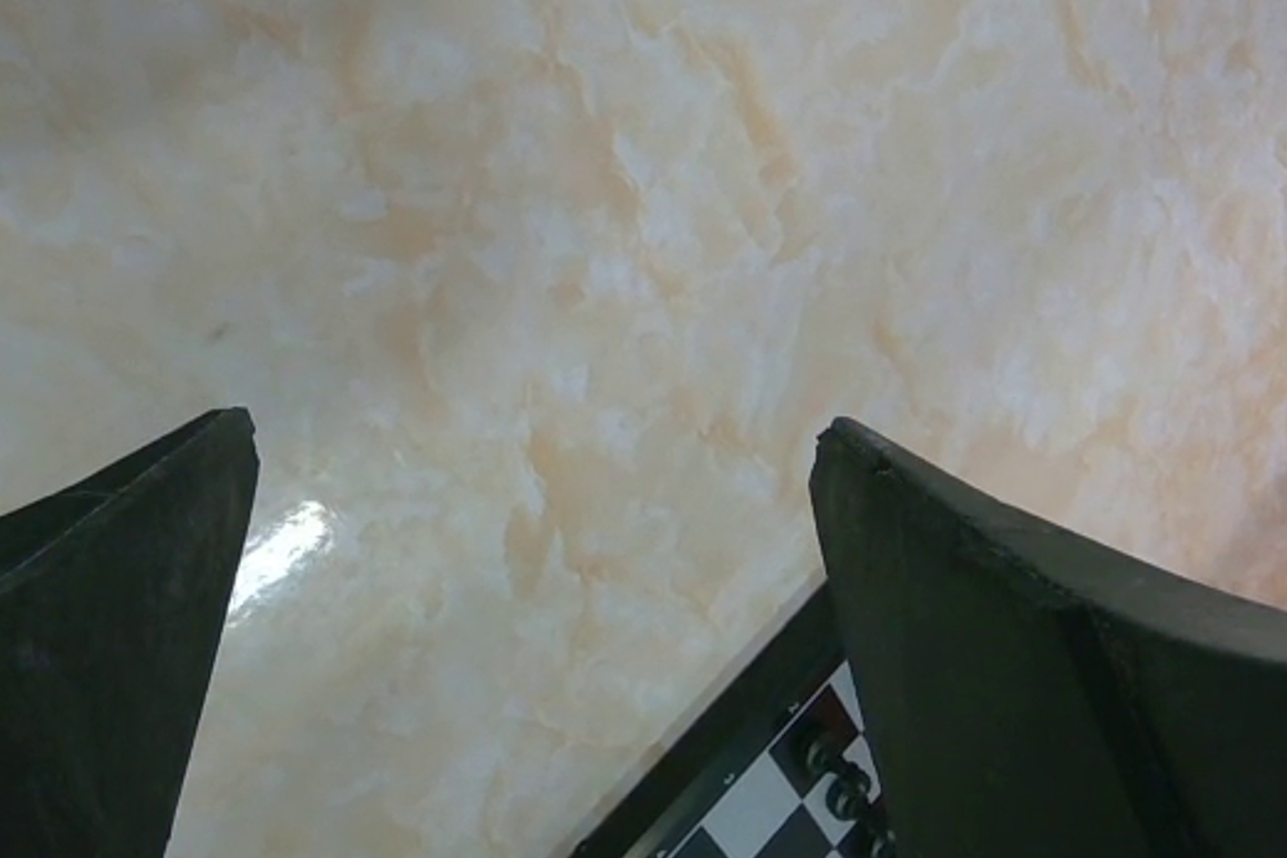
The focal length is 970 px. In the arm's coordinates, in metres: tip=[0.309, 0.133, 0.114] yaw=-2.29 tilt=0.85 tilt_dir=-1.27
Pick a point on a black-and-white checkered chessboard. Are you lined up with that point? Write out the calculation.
Black-and-white checkered chessboard: pixel (769, 849)
Going straight down, the gripper lands at: (322, 337)
Error right in the image ≈ 0.145 m
Error up in the image ≈ -0.191 m
Image right, in the arm's axes = (cos(yaw), sin(yaw)) = (cos(-2.29), sin(-2.29)) = (-0.659, -0.752)
Image up, in the arm's axes = (-sin(yaw), cos(yaw)) = (0.752, -0.659)
Move = error right · image right + error up · image up = 0.145 · (-0.659, -0.752) + (-0.191) · (0.752, -0.659) = (-0.239, 0.017) m
Goal = tip + move = (0.309, 0.133) + (-0.239, 0.017) = (0.070, 0.150) m
Length of the move = √((-0.239)² + 0.017²) = 0.240 m
Lined up (within 0.02 m)? 0.240 ≥ 0.02, so no
